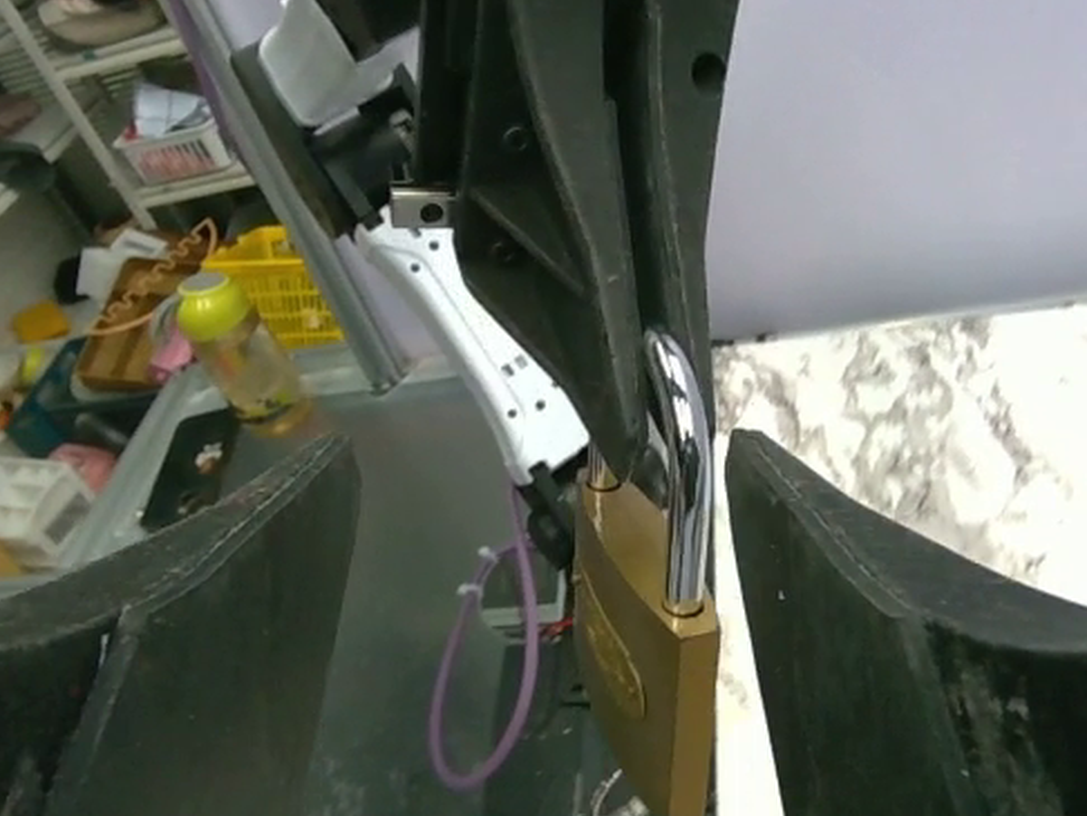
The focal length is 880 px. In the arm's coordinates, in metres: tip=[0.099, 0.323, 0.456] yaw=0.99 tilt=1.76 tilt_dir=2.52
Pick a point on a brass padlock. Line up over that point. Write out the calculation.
Brass padlock: at (649, 633)
Going straight down, the gripper lands at: (612, 634)
Gap right in the image: about 0.009 m
Gap up in the image: about -0.006 m
Image right, in the arm's axes = (cos(yaw), sin(yaw)) = (cos(0.99), sin(0.99)) = (0.549, 0.836)
Image up, in the arm's axes = (-sin(yaw), cos(yaw)) = (-0.836, 0.549)
Move = gap right * image right + gap up * image up = 0.009 * (0.549, 0.836) + (-0.006) * (-0.836, 0.549) = (0.010, 0.004) m
Goal = tip + move = (0.099, 0.323) + (0.010, 0.004) = (0.109, 0.327) m
Distance to move = sqrt(0.010^2 + 0.004^2) = 0.011 m
Lined up before moving (within 0.02 m)? 0.011 < 0.02, so yes
